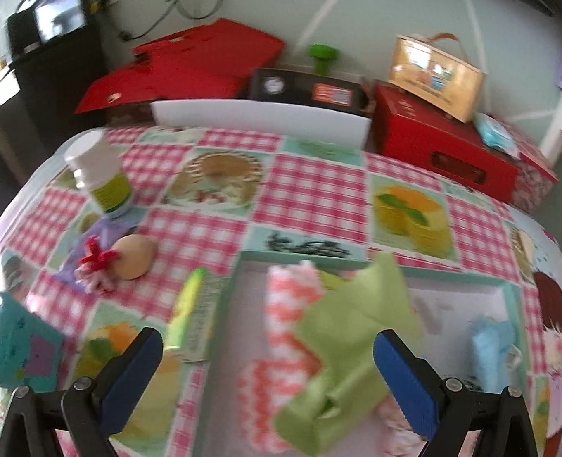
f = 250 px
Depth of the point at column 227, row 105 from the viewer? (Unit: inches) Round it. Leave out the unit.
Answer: 16
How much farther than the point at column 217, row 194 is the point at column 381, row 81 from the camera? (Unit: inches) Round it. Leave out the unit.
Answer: 10
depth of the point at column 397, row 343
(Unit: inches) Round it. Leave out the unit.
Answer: 3
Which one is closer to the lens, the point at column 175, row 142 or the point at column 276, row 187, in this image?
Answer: point at column 276, row 187
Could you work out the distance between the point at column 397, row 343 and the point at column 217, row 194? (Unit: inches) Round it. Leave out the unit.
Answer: 10
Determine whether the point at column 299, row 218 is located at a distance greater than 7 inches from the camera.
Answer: Yes.
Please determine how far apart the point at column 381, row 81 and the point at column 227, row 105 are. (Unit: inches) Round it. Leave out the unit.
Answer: 16
